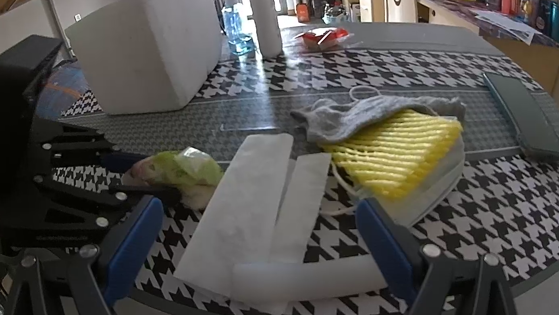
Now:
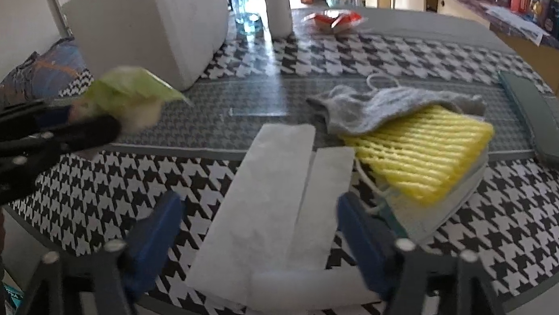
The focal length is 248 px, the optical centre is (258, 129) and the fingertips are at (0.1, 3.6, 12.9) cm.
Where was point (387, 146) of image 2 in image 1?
[360, 150]
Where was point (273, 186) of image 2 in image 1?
[254, 189]
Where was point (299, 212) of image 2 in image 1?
[279, 211]
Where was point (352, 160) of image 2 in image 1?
[328, 164]
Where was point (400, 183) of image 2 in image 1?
[369, 181]
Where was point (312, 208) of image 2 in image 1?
[291, 208]
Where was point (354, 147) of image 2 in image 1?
[331, 153]
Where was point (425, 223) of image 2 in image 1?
[399, 220]
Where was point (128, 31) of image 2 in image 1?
[127, 55]
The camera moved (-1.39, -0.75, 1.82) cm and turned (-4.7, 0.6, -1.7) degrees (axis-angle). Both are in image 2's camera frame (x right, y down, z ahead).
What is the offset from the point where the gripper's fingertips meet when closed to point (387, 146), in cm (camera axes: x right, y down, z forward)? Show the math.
Same point in image 1: (360, 150)
Lens distortion: too large to triangulate
Estimated depth: about 14.5 cm
Right of the camera: about 8.3 cm
Down from the camera: about 1.1 cm
From the fingertips = (right, down, depth) - fingertips = (8.3, 1.1, 14.5) - (0.1, 3.6, 12.9) = (8.2, -2.5, 1.6) cm
Between the fingers? no
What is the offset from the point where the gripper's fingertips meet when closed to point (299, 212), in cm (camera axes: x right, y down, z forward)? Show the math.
Same point in image 1: (279, 211)
Lens distortion: small
With the camera's turn undone = (279, 211) rotated by (4.7, -0.6, 1.7) degrees = (274, 189)
Parallax in x = 274 - 299 = -25 px
Pixels from centre = 274 - 258 = 16 px
Depth = (focal length * move right - pixels from centre * move ahead) / parallax = (248 * (-1.39) - 16 * 1.82) / (-25) = (-344.72 - 29.12) / (-25) = -373.84 / (-25) = 15.0 cm
Right of the camera: about 2.6 cm
Down from the camera: about 5.2 cm
From the fingertips = (right, down, depth) - fingertips = (2.6, 5.2, 15.0) - (0.1, 3.6, 12.9) = (2.5, 1.6, 2.1) cm
Between the fingers? no
